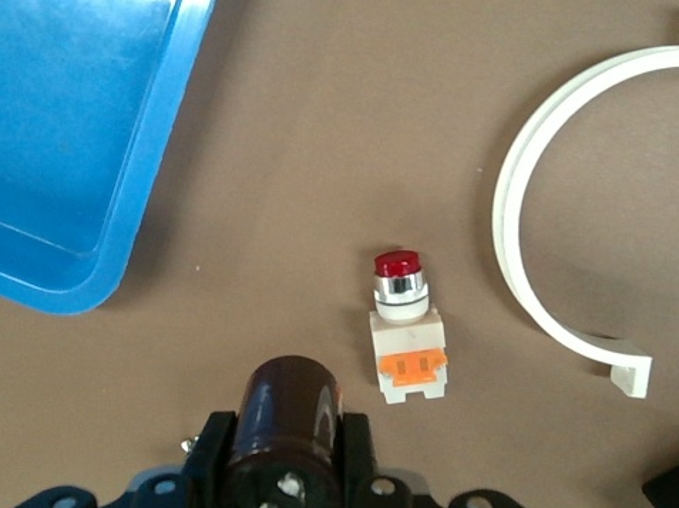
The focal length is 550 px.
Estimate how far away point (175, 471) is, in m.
0.127
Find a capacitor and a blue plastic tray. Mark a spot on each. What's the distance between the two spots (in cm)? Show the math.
Capacitor: at (281, 495), depth ≈ 12.8 cm
Blue plastic tray: at (30, 36), depth ≈ 27.4 cm
Offset in the image plane ≈ 21.5 cm
Depth offset = 27.4 - 12.8 = 14.6 cm
Total distance = √(offset in the image plane² + depth offset²) = √(21.5² + 14.6²) = 26.0 cm
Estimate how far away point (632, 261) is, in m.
0.301
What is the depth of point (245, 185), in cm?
29.4
